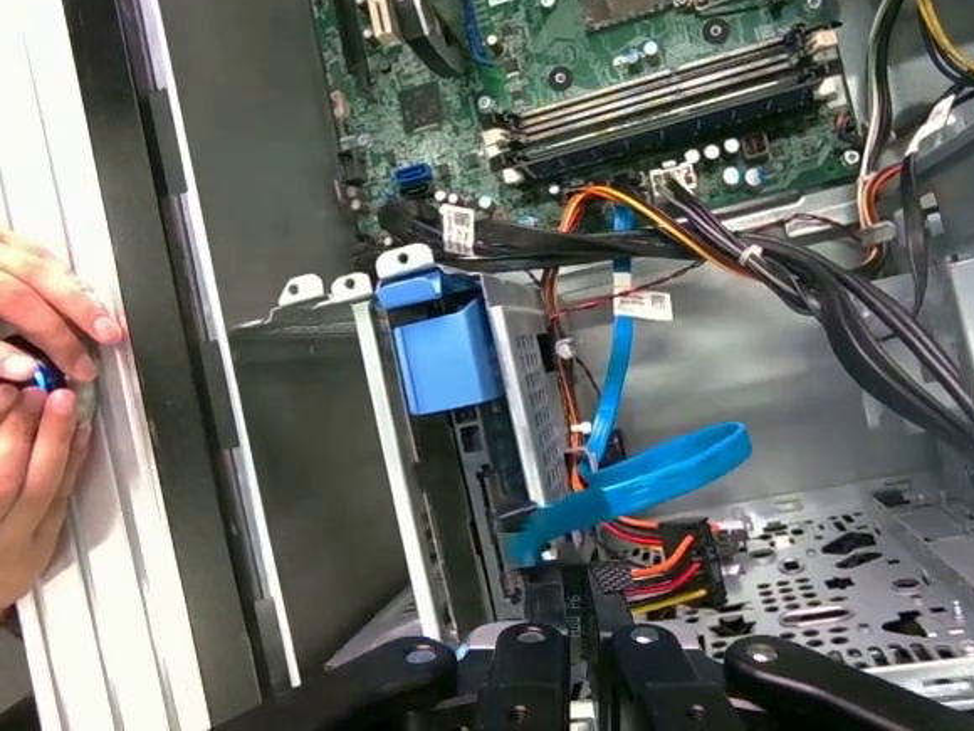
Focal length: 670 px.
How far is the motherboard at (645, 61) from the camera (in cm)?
32.7
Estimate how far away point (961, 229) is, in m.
0.225
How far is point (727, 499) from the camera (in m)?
0.329
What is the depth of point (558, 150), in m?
0.314
